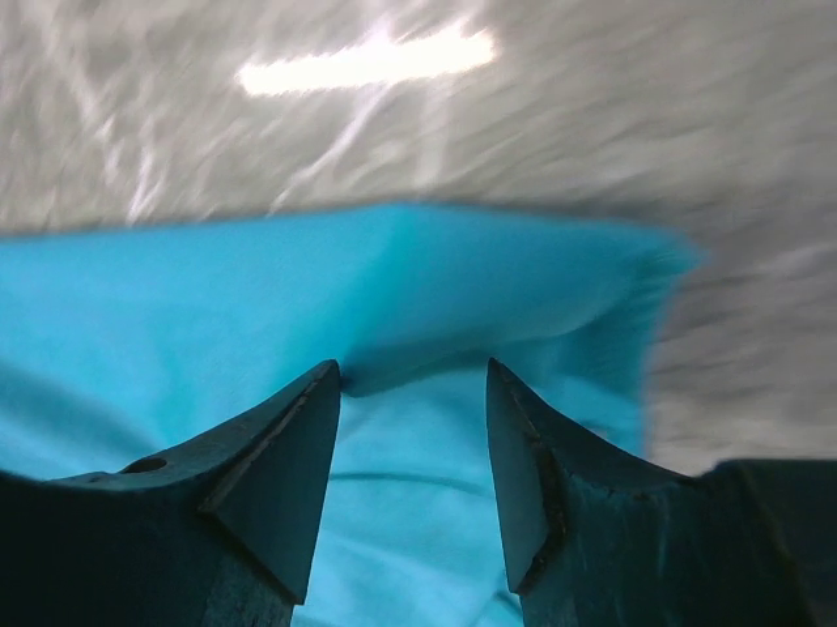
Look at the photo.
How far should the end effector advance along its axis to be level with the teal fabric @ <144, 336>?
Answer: 42 mm
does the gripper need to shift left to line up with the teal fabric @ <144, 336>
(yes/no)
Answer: yes
